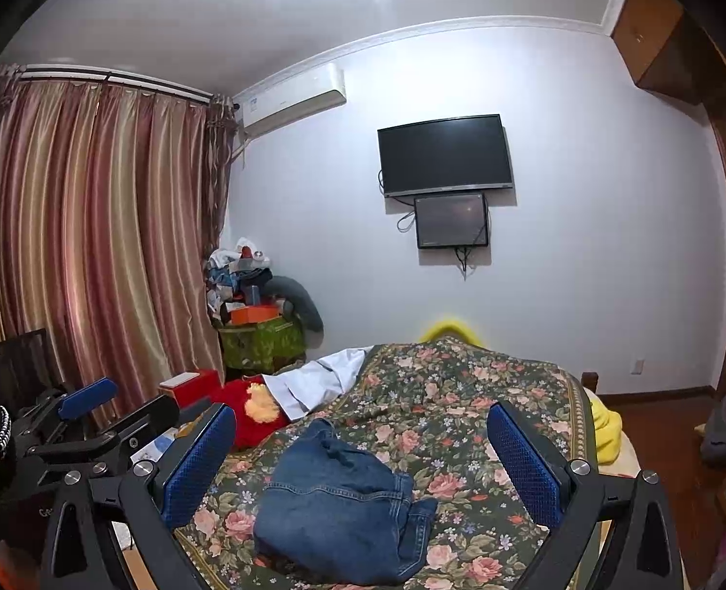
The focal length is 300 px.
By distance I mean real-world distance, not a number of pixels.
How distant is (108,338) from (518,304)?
2348 millimetres

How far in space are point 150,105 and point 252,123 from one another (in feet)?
2.777

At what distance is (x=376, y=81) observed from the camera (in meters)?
1.613

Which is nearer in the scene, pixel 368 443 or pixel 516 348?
pixel 368 443

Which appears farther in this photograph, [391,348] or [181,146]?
[181,146]

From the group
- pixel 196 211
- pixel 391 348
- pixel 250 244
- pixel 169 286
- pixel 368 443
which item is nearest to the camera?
pixel 368 443

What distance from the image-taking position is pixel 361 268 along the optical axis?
1884mm

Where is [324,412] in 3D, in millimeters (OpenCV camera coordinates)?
(-101, 306, 736)

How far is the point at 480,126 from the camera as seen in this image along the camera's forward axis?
54.36 inches

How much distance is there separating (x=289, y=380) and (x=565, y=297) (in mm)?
1484

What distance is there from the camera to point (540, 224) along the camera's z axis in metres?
1.399

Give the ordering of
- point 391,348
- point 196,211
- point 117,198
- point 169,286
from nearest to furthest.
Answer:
point 391,348 < point 117,198 < point 169,286 < point 196,211

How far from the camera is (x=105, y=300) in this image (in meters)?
1.234

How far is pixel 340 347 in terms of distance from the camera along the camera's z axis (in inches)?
80.30

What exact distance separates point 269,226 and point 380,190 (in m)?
0.891

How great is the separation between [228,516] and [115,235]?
5.617 ft

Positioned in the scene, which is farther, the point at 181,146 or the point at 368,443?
the point at 181,146

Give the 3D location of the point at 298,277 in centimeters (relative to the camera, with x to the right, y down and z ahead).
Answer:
(-45.6, -12.8, 208.1)

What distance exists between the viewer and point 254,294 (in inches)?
68.13

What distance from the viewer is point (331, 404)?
0.797m

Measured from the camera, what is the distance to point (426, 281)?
5.687 feet

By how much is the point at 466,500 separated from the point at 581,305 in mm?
1472

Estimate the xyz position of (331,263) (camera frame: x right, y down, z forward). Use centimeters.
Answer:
(-20.8, -20.8, 196.2)
